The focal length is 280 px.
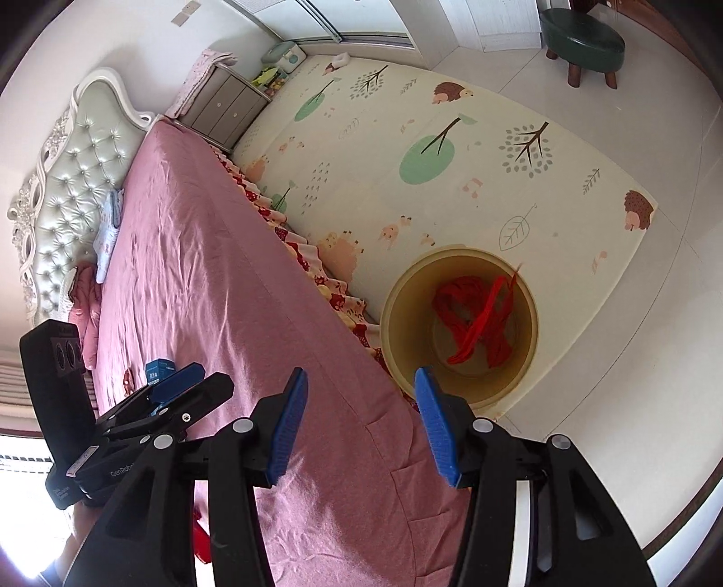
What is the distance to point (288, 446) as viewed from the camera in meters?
0.088

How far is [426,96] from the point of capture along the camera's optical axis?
81.1 cm

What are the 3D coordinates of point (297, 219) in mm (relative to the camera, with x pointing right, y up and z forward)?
(-241, 325, 1017)

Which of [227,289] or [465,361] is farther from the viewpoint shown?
[465,361]

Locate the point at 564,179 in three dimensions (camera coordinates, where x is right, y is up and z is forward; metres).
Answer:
(0.580, 0.353, 0.572)

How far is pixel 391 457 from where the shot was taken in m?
0.316

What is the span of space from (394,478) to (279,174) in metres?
1.216

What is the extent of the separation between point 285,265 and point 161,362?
0.323 m

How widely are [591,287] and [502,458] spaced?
72.8 cm

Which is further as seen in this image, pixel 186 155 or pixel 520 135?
pixel 186 155

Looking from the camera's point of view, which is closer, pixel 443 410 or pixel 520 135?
pixel 443 410

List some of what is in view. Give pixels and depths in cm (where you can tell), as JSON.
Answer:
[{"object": "red bag", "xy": [475, 316]}, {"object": "bin", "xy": [460, 253], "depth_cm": 45.2}]

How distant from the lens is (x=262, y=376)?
318mm

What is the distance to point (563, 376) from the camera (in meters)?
0.551

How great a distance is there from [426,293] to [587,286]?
1.449 ft

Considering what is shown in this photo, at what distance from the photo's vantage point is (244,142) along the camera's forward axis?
135.6cm

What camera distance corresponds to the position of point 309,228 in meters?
0.981

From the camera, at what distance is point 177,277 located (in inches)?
18.32
